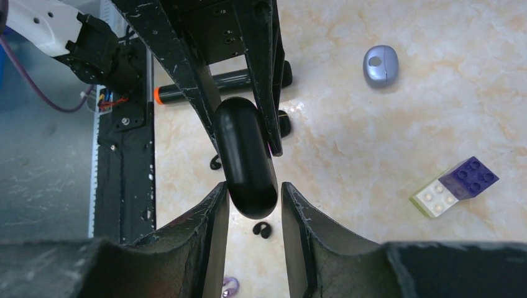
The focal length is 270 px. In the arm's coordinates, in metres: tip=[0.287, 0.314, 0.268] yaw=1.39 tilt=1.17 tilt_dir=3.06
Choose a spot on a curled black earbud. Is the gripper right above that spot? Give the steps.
Curled black earbud: pixel (264, 232)
Spot straight below the gripper: (256, 187)
Offset right in the picture ≈ -0.048 m (measured in the arm's xy plane; from this camera angle, the point appears right of the landing spot)
Offset up in the picture ≈ -0.026 m
Picture right, in the arm's axes = (cos(yaw), sin(yaw)) = (cos(1.39), sin(1.39)) = (0.180, 0.984)
Picture up, in the arm's axes = (-sin(yaw), cos(yaw)) = (-0.984, 0.180)
Move = offset right · picture right + offset up · picture up = -0.048 · (0.180, 0.984) + (-0.026) · (-0.984, 0.180) = (0.017, -0.052) m
Goal = tip + move = (0.287, 0.314) + (0.017, -0.052) = (0.304, 0.262) m
Length of the move = √(0.017² + (-0.052)²) = 0.055 m
Lined up (within 0.02 m)? 0.055 ≥ 0.02, so no
